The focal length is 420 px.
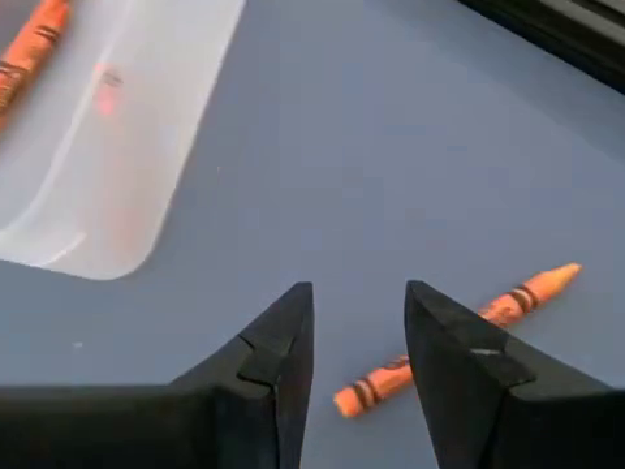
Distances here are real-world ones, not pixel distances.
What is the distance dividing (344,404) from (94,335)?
3.92 inches

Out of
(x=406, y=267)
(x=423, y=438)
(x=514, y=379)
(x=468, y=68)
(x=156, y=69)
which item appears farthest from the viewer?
(x=156, y=69)

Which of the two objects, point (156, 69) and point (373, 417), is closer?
point (373, 417)

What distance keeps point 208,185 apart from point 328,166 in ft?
0.169

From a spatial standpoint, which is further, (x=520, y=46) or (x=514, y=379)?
(x=520, y=46)

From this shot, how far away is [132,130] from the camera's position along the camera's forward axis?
0.197 m

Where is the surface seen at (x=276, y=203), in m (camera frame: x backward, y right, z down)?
(-0.173, -0.015, -0.013)

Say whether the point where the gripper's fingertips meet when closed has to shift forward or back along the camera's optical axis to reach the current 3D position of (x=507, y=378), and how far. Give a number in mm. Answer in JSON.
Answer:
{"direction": "back", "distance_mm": 48}

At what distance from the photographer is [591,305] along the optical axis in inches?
5.60

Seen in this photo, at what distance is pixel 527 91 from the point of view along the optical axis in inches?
6.89

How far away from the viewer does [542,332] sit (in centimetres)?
14.2

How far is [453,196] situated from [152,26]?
0.576 feet

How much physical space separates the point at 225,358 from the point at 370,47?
0.172 m

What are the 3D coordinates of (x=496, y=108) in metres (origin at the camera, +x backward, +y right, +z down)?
(-0.174, 0.077, -0.053)

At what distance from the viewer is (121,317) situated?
0.165 m

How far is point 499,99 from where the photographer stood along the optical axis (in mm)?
176

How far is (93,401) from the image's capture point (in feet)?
0.115

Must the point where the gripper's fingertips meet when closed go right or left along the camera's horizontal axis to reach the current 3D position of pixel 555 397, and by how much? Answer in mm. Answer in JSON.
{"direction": "right", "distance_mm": 17}

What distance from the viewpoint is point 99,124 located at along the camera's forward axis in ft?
0.658

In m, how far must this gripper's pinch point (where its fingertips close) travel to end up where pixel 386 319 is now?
0.045

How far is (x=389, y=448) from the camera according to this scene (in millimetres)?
136

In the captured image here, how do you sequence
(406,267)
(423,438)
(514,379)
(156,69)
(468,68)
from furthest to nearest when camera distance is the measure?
(156,69)
(468,68)
(406,267)
(423,438)
(514,379)

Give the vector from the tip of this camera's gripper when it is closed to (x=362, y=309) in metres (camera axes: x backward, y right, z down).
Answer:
(-0.044, 0.006, 0.009)

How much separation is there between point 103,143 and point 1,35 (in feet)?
0.359

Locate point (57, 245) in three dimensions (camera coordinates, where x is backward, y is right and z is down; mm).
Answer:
(-180, -108, 5)

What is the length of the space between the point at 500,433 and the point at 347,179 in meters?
0.123
